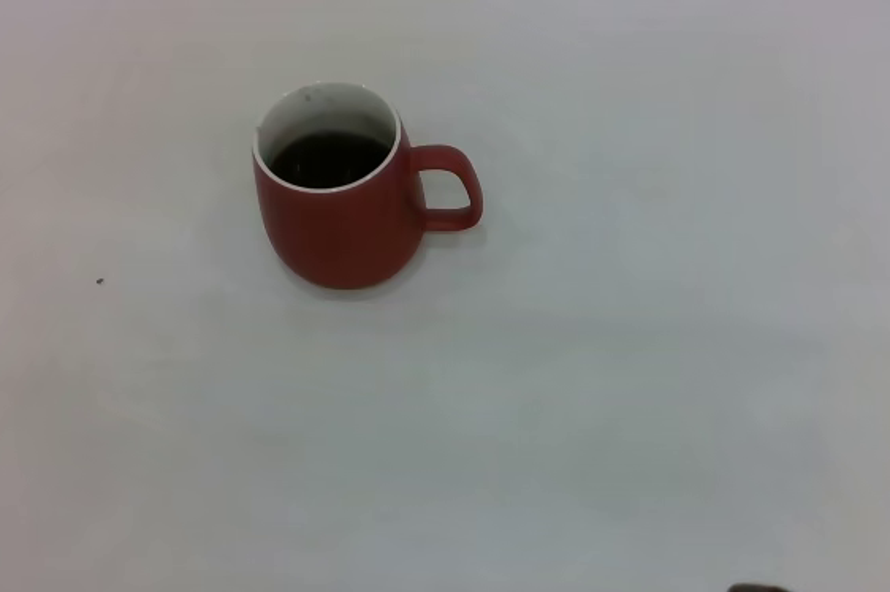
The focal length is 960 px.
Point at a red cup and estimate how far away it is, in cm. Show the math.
Position in the image: (342, 220)
Edges: (299, 89), (407, 262)
Size in pixels = √((407 − 299)² + (262 − 89)²) = 204 px
Actual size ≈ 11.1 cm
Distance = focal length × actual size ÷ size in pixels = 960 × 11.1 ÷ 204 = 52.2 cm
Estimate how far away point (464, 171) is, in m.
0.557
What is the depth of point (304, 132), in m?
0.542
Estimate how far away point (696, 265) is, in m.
0.576
